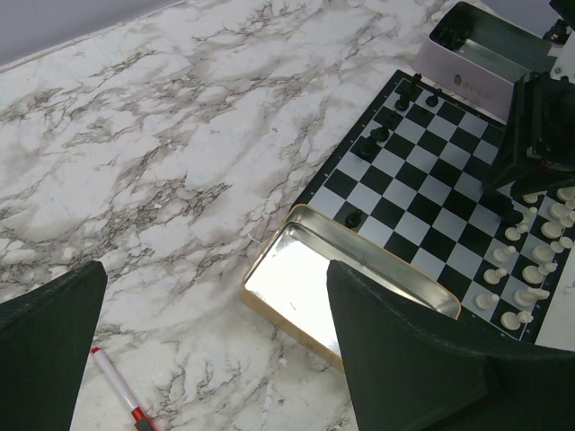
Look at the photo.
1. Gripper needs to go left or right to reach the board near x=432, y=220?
right
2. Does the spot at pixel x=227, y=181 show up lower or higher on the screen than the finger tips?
Higher.
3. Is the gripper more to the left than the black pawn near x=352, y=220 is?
Yes.
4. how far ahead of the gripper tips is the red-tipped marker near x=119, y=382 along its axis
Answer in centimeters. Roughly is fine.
4
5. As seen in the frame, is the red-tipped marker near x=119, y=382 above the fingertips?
No.
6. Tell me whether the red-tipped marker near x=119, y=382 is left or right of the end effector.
left
